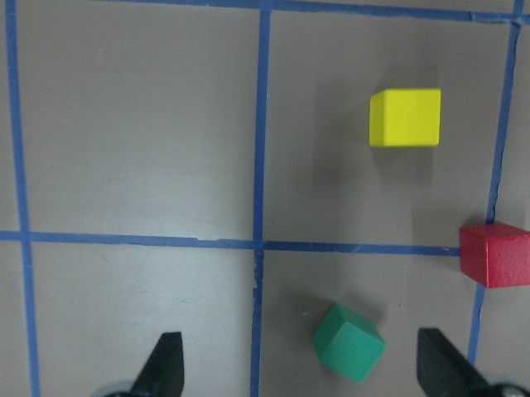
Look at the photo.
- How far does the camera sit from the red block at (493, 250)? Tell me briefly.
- Relative to the camera, the red block at (493, 250) sits at a depth of 0.357 m.
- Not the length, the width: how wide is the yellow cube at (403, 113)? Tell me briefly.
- The physical width of the yellow cube at (403, 113) comes out to 0.061 m.
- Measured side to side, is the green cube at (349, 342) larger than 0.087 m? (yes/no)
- No.
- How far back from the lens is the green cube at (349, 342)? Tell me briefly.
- The estimated depth of the green cube at (349, 342) from the camera is 0.361 m.
